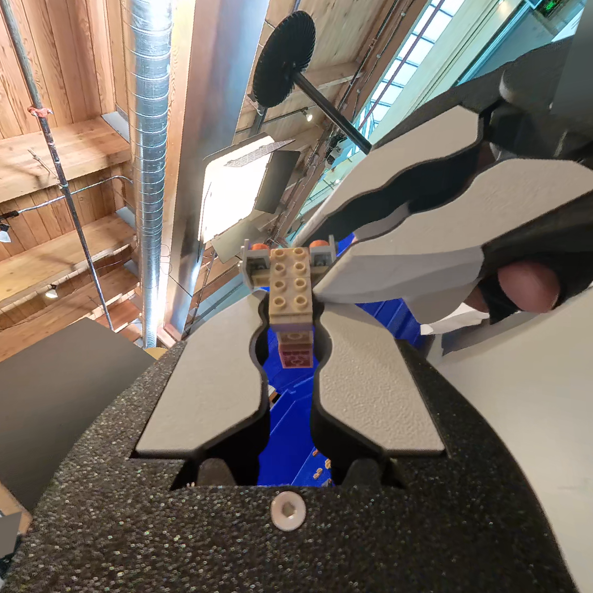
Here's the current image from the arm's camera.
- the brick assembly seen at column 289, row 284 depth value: 12 cm
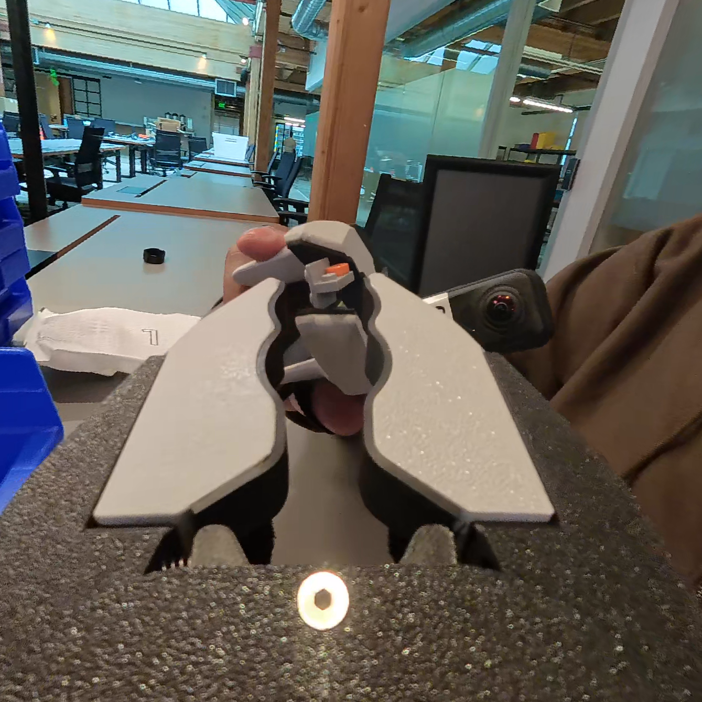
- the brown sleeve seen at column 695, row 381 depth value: 33 cm
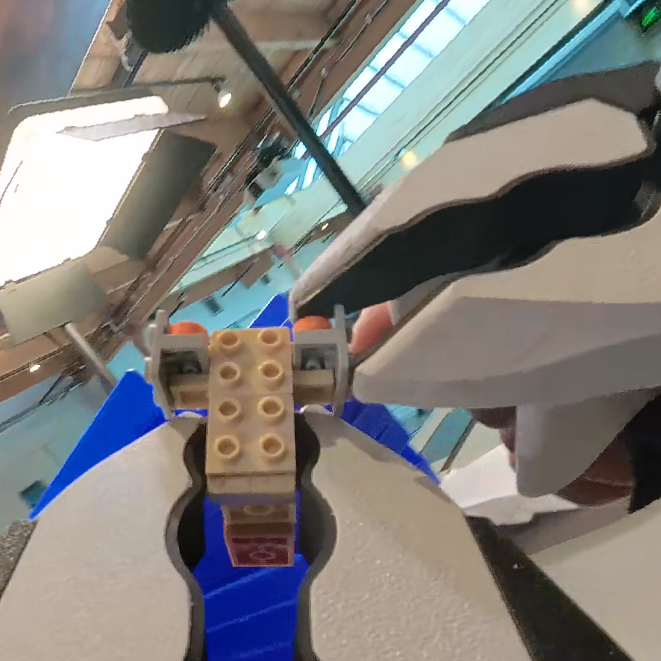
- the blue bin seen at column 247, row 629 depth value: 38 cm
